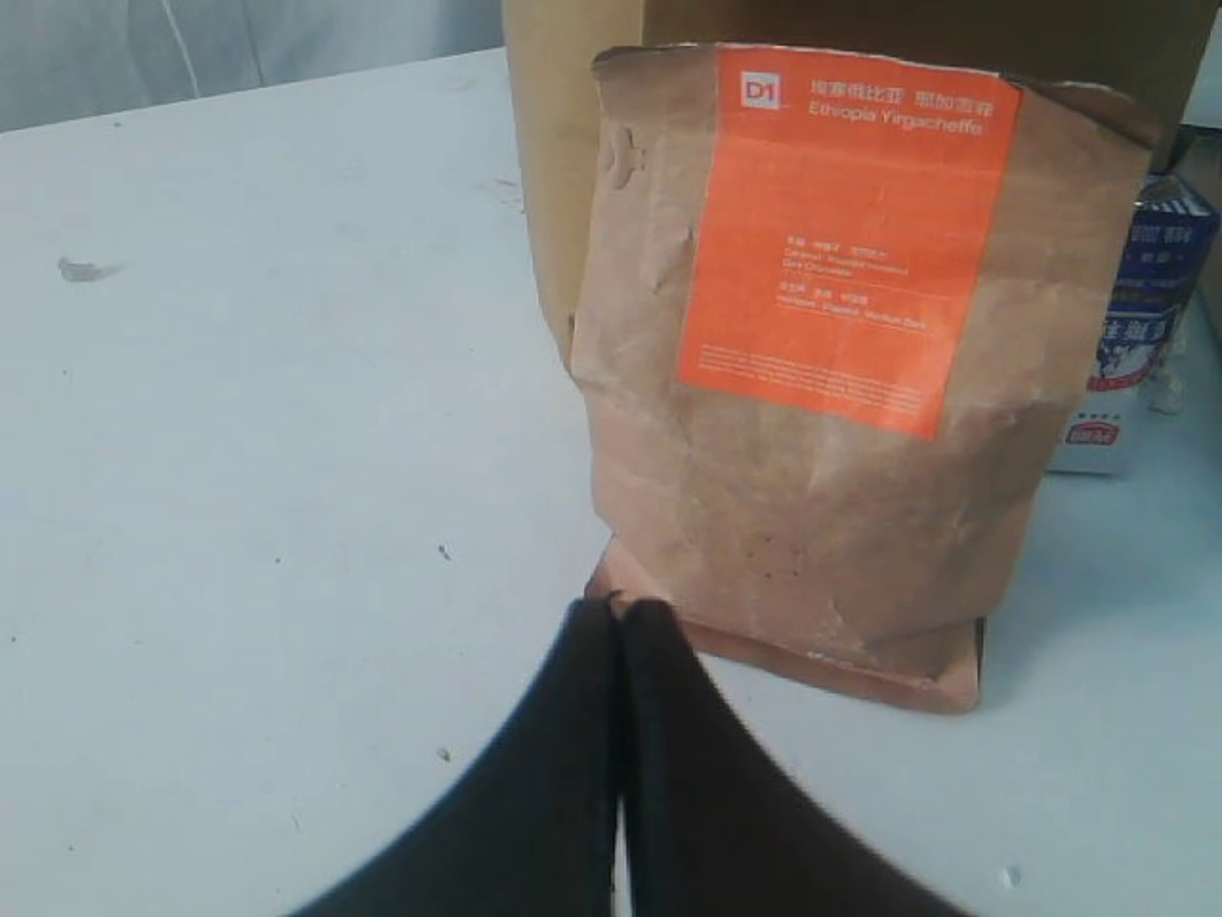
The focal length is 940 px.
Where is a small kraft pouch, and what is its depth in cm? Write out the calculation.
Position in the image: (821, 383)
Opposite edges: (574, 337), (1074, 405)
Size in the image = √((1074 - 574)² + (405 - 337)²) = 505 px
Actual size ≈ 11.8 cm
Distance = focal length × actual size / size in the image = 940 × 11.8 / 505 = 22.0 cm
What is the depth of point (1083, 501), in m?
0.33
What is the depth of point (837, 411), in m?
0.23
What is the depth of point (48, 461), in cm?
36.3
